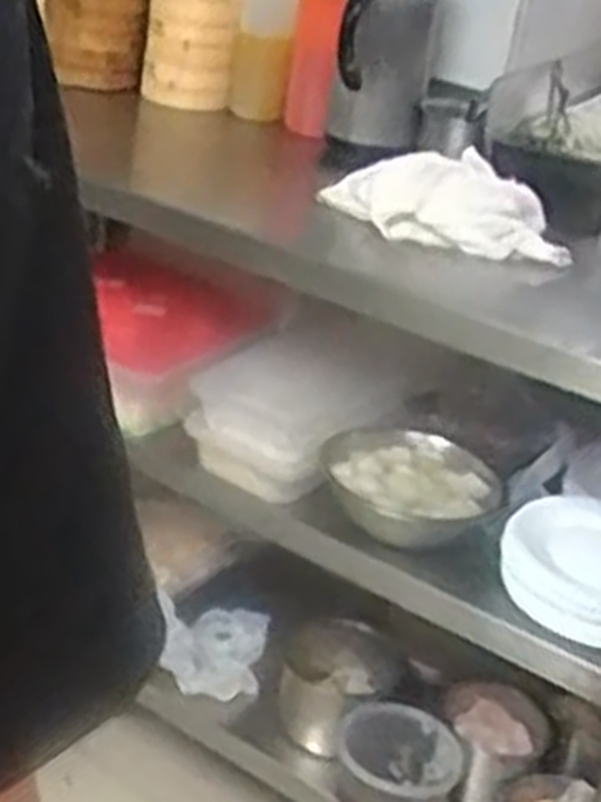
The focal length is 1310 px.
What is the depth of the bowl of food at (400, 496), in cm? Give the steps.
Edge pixels: (329, 487), (503, 487)
True size ≈ 20.4 cm
Size in the image = 503 - 329 = 174 px
Depth = focal length × true size / size in the image = 1310 × 20.4 / 174 = 153.6 cm
